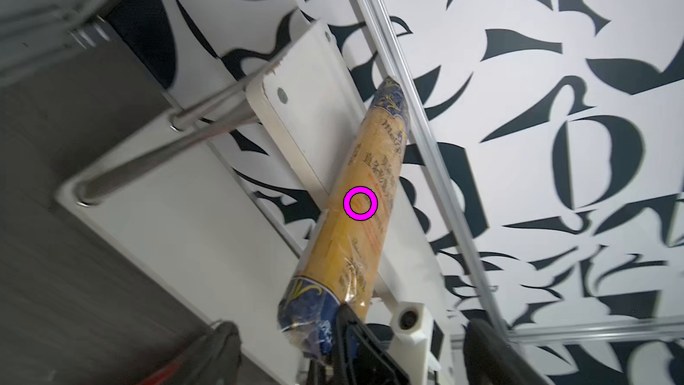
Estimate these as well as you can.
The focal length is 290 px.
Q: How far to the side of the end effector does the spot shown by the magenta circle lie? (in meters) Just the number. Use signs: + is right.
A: 0.011
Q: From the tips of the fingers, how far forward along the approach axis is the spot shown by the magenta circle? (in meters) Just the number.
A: 0.140
